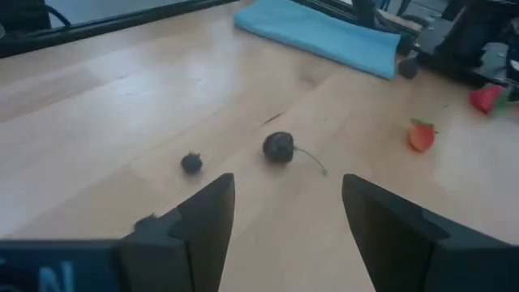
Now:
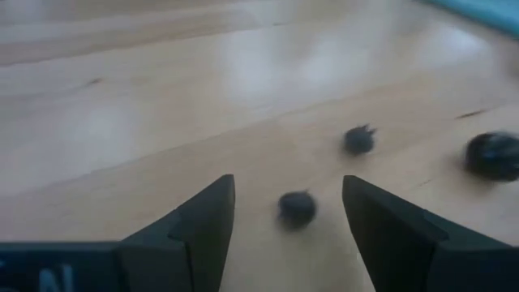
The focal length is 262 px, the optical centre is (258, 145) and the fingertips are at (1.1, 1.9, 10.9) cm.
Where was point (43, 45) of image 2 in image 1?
out of view
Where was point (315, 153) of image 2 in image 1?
[164, 181]
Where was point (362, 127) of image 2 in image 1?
[192, 153]
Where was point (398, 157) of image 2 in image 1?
[222, 166]
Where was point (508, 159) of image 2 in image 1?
[285, 146]
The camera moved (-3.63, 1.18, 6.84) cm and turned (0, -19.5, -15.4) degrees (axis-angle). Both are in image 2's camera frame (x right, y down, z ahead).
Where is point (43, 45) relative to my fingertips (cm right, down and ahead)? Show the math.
Same point in image 1: out of view, so can't triangulate
Depth ≈ 15.5 cm
Right of the camera ≈ -12.9 cm
Down from the camera ≈ -6.0 cm
Offset = (right, down, depth) - fingertips = (-12.9, -6.0, 15.5) - (1.1, 1.9, 10.9) = (-14.0, -7.9, 4.6) cm
Between the fingers? no
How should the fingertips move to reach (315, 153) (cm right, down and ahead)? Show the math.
Same point in image 1: (164, 181)
Lens distortion: small
Without the rotation = (164, 181) rotated by (0, 19.5, 15.4) degrees = (250, 166)
Shift in x = 250 - 315 = -65 px
Pixels from centre = 250 - 258 = -8 px
Depth = (focal length × move right - pixels from centre × move ahead) / shift = (262 × (-3.63) - (-8) × 6.84) / (-65) = (-951.06 - (-54.72)) / (-65) = -896.34 / (-65) = 13.8 cm
Right of the camera = (x - centre x) × depth / focal length = (315 - 258) × 13.8 / 262 = 3.0 cm
Down from the camera = (y - centre y) × depth / focal length = (153 - 145) × 13.8 / 262 = 0.4 cm
Offset = (right, down, depth) - fingertips = (3.0, 0.4, 13.8) - (1.1, 1.9, 10.9) = (1.9, -1.5, 2.9) cm
Between the fingers? no
